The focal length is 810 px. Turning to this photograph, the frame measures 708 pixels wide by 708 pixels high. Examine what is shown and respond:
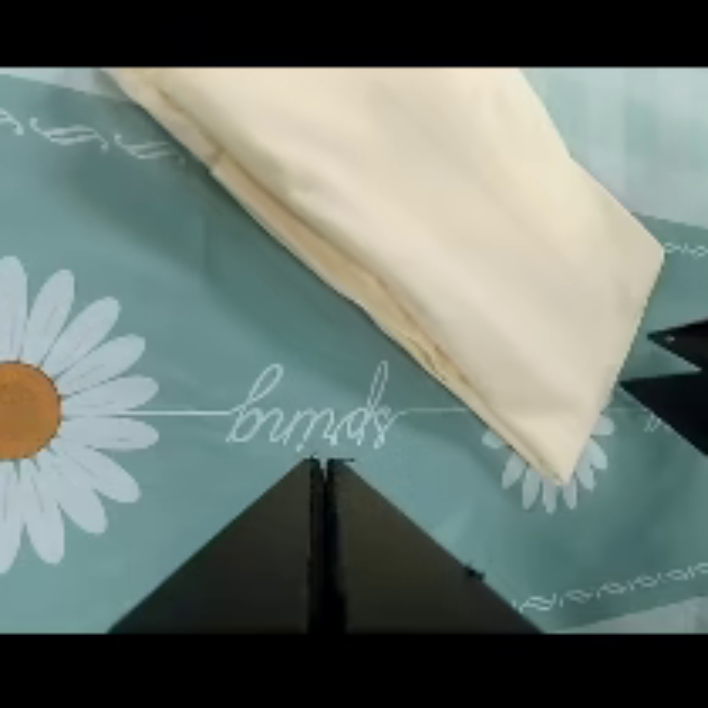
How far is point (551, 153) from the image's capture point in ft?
1.599

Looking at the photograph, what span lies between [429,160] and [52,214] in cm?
20.0

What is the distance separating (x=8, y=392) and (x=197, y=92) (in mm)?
156

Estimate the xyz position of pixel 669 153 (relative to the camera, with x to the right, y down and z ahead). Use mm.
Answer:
(222, -142, 578)

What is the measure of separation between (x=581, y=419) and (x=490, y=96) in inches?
7.74

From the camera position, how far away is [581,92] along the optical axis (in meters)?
0.526

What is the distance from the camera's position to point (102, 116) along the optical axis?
0.341 meters

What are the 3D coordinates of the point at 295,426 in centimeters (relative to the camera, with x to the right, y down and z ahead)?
(-2.8, 3.5, 38.6)

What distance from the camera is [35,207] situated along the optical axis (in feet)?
1.058

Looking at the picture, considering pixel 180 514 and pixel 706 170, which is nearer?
pixel 180 514

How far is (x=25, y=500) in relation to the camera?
312 millimetres

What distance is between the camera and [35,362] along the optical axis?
31.8 cm

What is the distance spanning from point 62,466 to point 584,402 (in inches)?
12.05

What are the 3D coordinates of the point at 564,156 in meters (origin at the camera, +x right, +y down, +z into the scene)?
(0.128, -0.120, 0.495)

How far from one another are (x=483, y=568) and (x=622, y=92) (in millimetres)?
330

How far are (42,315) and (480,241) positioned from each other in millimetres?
235

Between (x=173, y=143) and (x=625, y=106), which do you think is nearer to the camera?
(x=173, y=143)

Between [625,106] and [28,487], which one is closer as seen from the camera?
[28,487]

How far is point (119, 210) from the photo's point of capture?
34.3 cm

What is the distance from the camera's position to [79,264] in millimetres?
331

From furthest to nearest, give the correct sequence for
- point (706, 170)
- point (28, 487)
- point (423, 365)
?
point (706, 170)
point (423, 365)
point (28, 487)

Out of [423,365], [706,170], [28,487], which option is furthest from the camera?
[706,170]

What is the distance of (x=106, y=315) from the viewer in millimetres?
336
